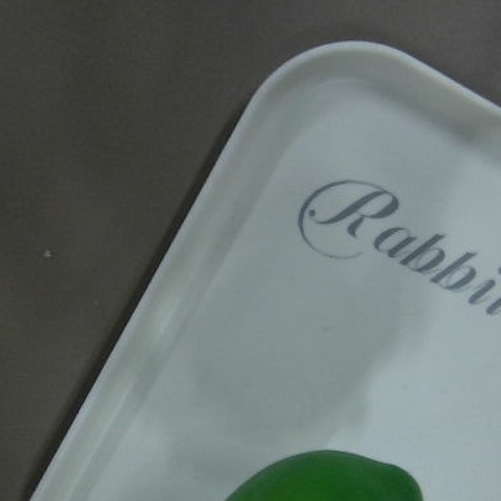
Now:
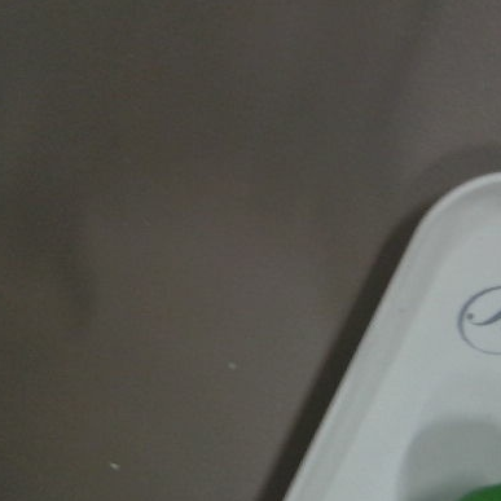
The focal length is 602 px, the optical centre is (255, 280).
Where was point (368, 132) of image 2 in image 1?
out of view
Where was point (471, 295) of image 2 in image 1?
[315, 189]
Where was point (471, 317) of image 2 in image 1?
[313, 214]
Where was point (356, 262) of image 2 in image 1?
[189, 140]
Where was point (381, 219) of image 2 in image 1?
[219, 92]
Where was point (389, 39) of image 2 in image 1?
out of view
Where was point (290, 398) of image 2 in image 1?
[109, 293]
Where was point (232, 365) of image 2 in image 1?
[46, 250]
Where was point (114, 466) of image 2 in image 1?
out of view
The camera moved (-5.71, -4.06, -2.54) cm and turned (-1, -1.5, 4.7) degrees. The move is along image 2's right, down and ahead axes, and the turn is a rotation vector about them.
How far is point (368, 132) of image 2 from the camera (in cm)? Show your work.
Match in image 1: out of view, so can't triangulate
Estimated depth ≈ 21.3 cm
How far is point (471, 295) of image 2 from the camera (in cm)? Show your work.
Match in image 1: (315, 189)
Lens distortion: small
Corrected for the turn = (315, 189) rotated by (1, 1.5, -4.7) degrees = (323, 173)
Disparity in x = 323 - 471 = -148 px
Pixels from centre = 323 - 255 = 68 px
Depth = (focal length · move right - pixels from centre · move ahead) / disparity = (602 · (-5.71) - 68 · (-2.54)) / (-148) = (-3437.42 - (-172.72)) / (-148) = -3264.7 / (-148) = 22.1 cm
